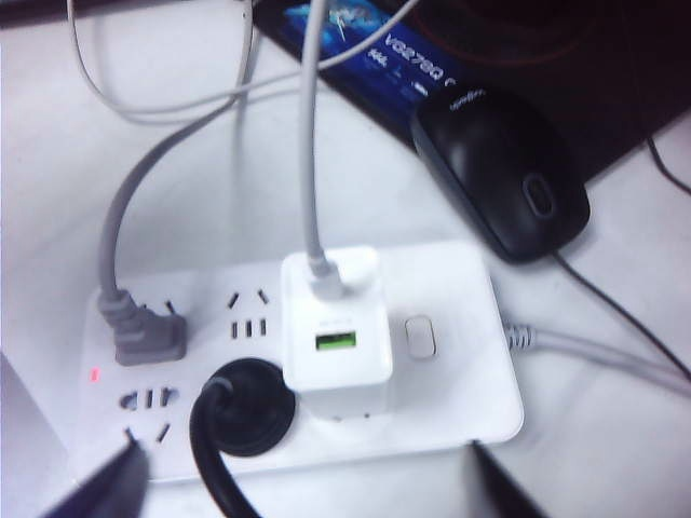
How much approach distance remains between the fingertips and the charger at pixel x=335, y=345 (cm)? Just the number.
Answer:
5.0
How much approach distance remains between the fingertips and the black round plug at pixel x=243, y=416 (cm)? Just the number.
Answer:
6.6
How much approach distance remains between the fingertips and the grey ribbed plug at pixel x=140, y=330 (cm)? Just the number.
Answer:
8.9
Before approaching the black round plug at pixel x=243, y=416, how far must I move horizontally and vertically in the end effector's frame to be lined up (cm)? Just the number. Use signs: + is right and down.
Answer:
[-3.4, 6.8]
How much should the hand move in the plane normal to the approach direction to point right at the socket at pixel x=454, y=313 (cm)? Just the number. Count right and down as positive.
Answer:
[5.2, 5.4]
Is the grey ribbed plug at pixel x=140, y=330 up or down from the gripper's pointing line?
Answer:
down
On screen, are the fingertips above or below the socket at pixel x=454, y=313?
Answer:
below
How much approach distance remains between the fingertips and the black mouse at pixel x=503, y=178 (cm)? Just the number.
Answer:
16.3
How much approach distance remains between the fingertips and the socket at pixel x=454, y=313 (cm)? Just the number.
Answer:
11.3
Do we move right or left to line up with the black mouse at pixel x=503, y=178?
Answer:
right
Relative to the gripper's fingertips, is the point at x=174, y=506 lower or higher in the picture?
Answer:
lower
